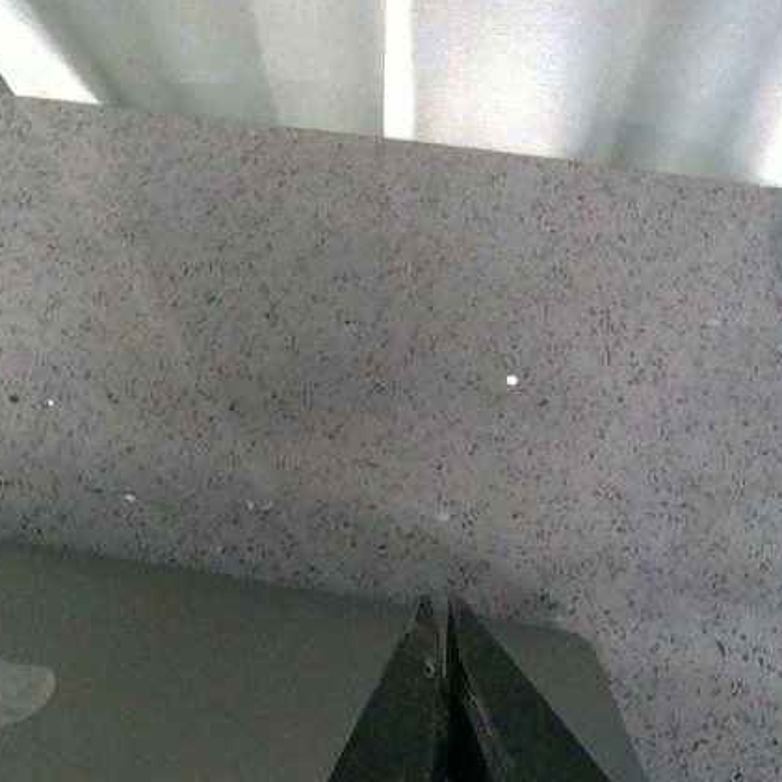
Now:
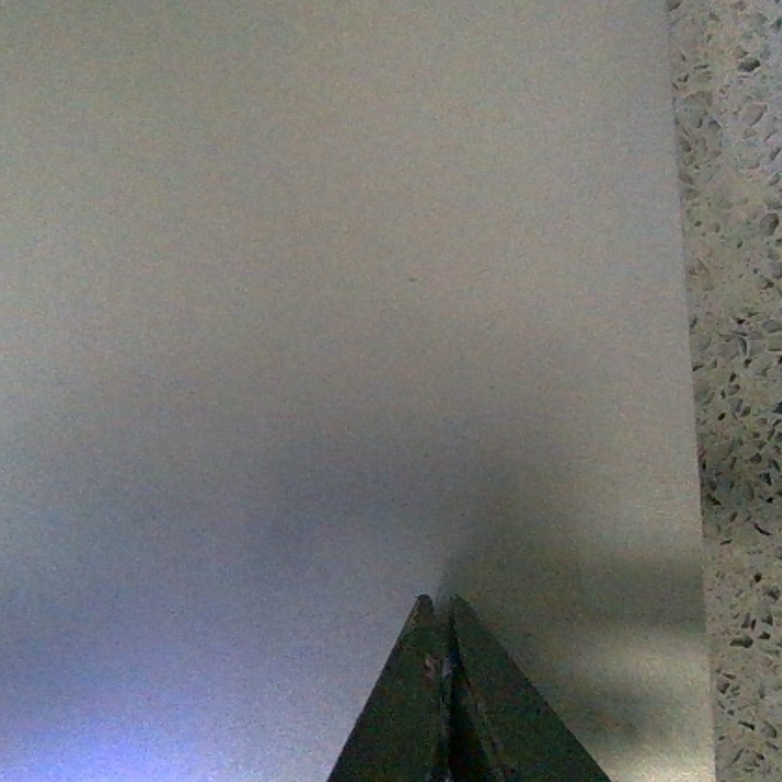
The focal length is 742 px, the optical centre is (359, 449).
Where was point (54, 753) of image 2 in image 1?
out of view
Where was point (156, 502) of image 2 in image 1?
out of view
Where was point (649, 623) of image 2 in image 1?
out of view
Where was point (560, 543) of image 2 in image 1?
out of view
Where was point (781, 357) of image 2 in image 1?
out of view
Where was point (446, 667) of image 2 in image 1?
on the gripper
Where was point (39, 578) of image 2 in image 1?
out of view
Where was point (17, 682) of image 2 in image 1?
out of view
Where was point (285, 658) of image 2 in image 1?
out of view
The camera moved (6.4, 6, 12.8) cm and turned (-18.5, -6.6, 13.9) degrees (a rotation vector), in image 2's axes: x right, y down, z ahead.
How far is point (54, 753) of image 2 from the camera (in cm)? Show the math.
Match in image 1: out of view, so can't triangulate
Estimated depth ≈ 11.3 cm
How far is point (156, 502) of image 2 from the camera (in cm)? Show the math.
Match in image 1: out of view, so can't triangulate
Estimated depth ≈ 11.2 cm
